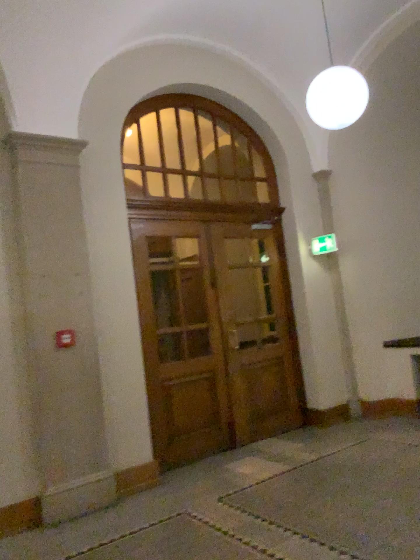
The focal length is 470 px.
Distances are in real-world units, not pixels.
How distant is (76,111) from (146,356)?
2.52 m

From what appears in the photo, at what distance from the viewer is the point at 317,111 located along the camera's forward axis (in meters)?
3.80

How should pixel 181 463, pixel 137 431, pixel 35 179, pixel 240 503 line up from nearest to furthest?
pixel 240 503
pixel 35 179
pixel 137 431
pixel 181 463

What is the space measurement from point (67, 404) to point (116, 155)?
8.06 feet

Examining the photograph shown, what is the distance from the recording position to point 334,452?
15.6ft

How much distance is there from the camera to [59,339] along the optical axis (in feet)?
13.3

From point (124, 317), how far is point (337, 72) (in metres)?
2.87

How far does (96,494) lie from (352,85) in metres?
4.00

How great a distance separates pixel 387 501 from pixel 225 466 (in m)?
1.69

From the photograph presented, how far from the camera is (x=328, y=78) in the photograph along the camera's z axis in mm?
3762

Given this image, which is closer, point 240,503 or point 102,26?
point 240,503

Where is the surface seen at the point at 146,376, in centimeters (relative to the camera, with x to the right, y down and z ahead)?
(-65, 106, 486)

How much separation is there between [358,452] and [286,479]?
0.94 meters

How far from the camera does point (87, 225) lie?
450cm

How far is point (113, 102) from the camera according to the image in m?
4.78

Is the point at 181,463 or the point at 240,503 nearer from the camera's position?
the point at 240,503

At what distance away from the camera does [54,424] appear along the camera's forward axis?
3.94 metres

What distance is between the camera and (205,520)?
11.5 ft

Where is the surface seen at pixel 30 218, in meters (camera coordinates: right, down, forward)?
(-1.54, -0.48, 4.05)

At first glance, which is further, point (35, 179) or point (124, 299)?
point (124, 299)

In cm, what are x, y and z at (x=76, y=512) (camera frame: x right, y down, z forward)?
(-109, 197, 388)

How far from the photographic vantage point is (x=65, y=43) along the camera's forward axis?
4.18 m

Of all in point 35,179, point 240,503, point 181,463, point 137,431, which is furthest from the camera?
point 181,463
